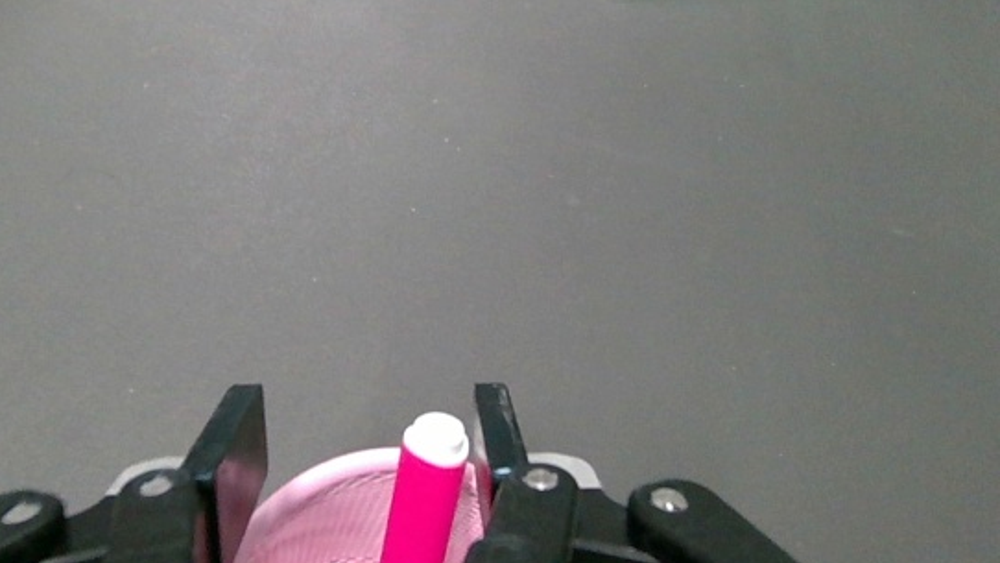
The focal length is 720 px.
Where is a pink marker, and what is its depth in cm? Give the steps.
Position in the image: (432, 460)
Edge pixels: (391, 512), (452, 524)
Apparent size = sqrt((452 - 391)^2 + (524 - 512)^2) = 62 px
Physical size: about 1.3 cm
Distance from the camera = focal length * physical size / apparent size = 720 * 1.3 / 62 = 15.1 cm
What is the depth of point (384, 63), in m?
0.405
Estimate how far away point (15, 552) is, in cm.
10.0
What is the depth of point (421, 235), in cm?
33.4
